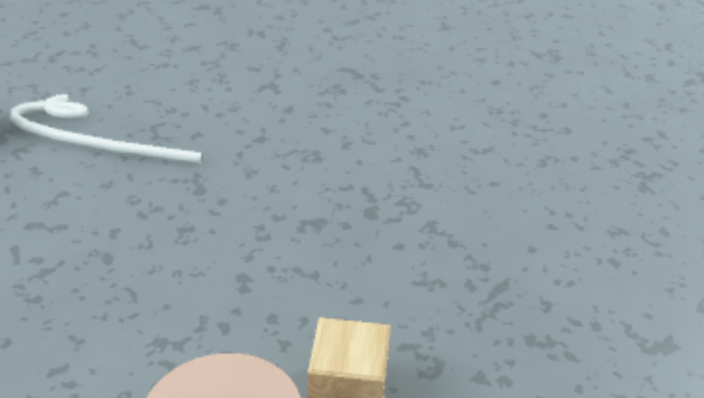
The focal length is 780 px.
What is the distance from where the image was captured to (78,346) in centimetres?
32.8

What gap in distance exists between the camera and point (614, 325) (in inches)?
13.71

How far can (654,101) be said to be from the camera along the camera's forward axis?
510 mm

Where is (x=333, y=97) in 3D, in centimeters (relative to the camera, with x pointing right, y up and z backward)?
(-1.1, 6.4, -49.8)

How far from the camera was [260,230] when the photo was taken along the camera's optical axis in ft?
1.286

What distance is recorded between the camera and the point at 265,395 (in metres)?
0.243

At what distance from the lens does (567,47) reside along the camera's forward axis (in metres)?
0.567

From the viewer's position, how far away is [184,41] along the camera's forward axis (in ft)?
1.805

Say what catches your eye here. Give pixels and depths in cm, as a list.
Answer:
- cube (349, 371): 28.6 cm

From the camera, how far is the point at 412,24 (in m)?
0.587
